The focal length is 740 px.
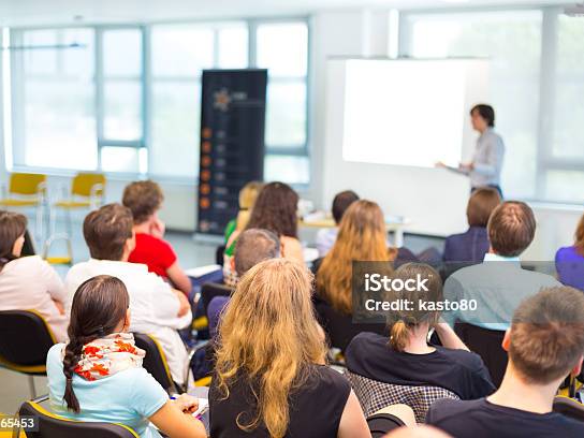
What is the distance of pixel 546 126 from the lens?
7157mm

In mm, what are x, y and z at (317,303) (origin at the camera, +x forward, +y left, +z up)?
(3523, -119, -399)

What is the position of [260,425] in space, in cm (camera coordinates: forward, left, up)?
(180, 8, -50)

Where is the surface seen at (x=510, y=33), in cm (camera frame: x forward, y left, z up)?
(725, -213, 180)

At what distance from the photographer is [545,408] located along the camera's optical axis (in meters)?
1.49

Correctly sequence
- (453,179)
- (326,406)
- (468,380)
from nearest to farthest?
(326,406)
(468,380)
(453,179)

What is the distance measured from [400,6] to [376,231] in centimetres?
456

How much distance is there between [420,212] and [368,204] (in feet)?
12.8

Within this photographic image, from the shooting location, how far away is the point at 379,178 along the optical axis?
7.51 m

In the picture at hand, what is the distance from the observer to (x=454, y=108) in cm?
690

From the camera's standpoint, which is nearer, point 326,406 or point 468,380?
point 326,406

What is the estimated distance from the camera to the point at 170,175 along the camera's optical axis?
9.66 metres

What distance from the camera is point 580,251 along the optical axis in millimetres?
3270

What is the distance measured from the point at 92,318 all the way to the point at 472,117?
484 cm

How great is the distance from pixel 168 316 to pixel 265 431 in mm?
1434

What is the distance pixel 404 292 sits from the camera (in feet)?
7.21

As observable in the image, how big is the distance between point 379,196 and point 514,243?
4.62 meters

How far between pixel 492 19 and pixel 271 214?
174 inches

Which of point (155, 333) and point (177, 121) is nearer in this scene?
point (155, 333)

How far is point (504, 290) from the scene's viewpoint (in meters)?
2.57

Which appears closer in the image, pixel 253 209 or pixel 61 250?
pixel 253 209

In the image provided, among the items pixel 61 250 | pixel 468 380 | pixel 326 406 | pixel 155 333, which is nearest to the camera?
pixel 326 406

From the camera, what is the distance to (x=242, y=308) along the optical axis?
6.25 feet
